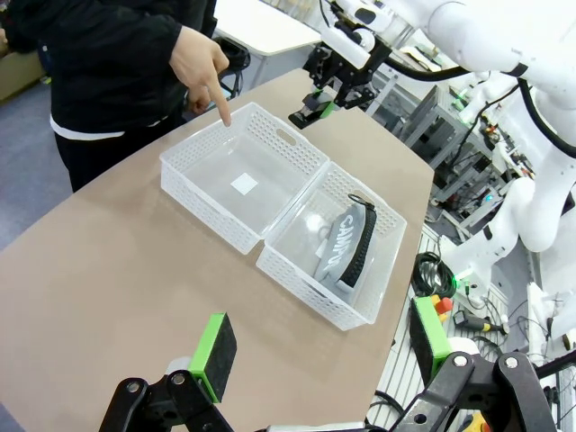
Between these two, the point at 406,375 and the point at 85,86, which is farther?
the point at 406,375

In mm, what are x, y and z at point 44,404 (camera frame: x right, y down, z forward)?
(-302, 227, 274)

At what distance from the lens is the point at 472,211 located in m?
2.67

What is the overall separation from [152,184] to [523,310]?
309.1cm

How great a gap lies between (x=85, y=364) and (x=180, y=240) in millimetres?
243

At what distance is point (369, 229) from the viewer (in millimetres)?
564

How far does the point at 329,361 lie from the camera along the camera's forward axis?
1.619 feet

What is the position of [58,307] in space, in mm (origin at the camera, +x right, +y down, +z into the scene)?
(-311, 116, 354)

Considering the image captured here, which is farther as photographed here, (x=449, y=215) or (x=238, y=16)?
(x=449, y=215)

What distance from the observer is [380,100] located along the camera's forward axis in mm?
2424

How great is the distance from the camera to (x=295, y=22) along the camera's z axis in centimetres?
142.0

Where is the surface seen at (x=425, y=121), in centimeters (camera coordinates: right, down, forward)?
(104.4, -76.2, 228.1)

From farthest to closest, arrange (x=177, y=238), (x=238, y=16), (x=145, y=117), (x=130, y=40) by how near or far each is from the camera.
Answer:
1. (x=238, y=16)
2. (x=145, y=117)
3. (x=177, y=238)
4. (x=130, y=40)

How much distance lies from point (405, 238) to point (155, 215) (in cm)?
56.8

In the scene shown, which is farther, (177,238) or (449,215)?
(449,215)

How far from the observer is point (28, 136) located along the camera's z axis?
1.40m

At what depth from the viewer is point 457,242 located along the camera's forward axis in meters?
2.49

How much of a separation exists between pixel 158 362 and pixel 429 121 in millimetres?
2443

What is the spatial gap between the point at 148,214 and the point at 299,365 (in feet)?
1.11

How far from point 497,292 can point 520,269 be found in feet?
8.16

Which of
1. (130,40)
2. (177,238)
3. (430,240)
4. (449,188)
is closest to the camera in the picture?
(130,40)

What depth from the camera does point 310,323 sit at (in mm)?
519

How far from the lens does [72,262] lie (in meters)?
0.40
